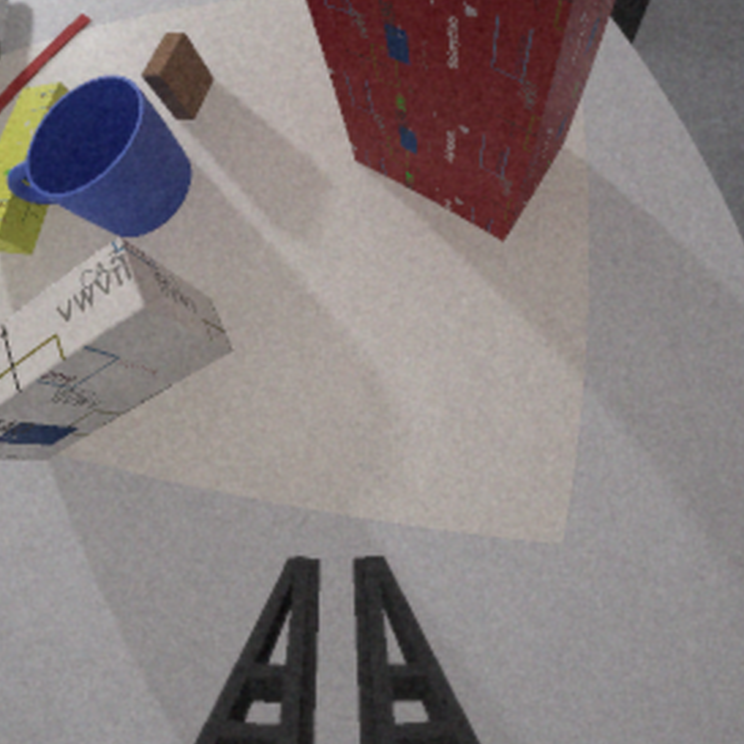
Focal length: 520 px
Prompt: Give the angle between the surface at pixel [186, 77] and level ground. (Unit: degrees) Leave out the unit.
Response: 90

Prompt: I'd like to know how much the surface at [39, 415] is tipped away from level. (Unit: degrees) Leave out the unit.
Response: 90

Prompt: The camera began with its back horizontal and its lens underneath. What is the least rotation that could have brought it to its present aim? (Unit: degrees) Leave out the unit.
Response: 10

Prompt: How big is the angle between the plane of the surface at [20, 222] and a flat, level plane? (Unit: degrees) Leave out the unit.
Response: 90

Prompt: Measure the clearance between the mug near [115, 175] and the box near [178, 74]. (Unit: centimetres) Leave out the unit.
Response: 1.5

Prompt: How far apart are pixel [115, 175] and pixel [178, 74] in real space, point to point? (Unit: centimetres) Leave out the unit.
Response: 9.3

